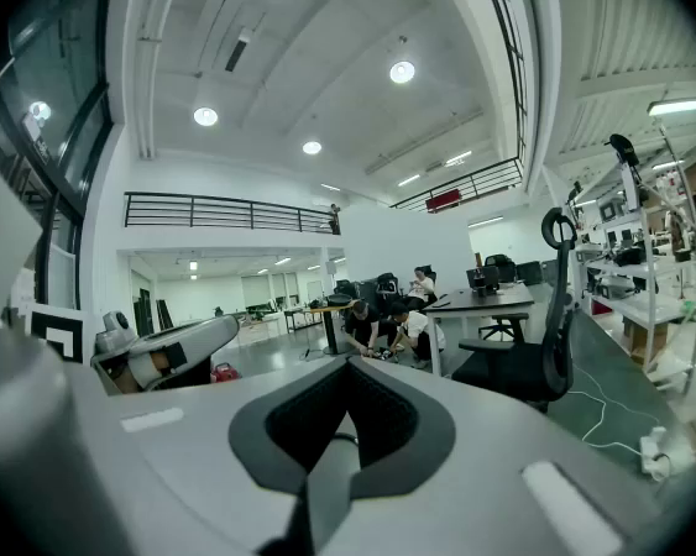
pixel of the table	497,302
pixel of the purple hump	no purple hump in this image
